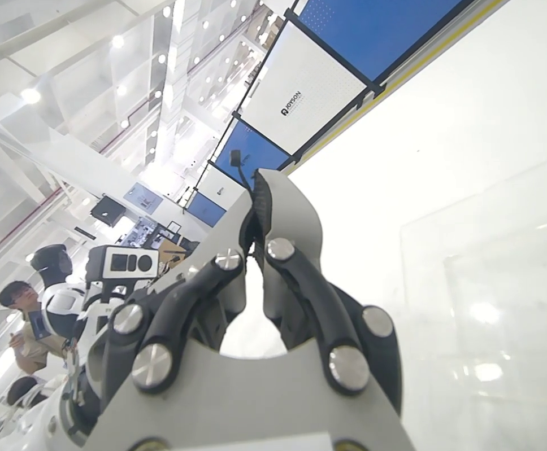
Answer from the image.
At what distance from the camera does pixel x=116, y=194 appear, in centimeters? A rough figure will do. 425 cm
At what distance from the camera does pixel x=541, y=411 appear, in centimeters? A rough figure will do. 13 cm
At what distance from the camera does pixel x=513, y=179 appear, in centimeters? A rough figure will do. 20 cm
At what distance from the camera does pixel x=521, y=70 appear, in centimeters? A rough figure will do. 24 cm
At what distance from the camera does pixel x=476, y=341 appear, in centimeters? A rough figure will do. 17 cm
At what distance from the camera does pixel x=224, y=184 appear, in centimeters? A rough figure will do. 359 cm
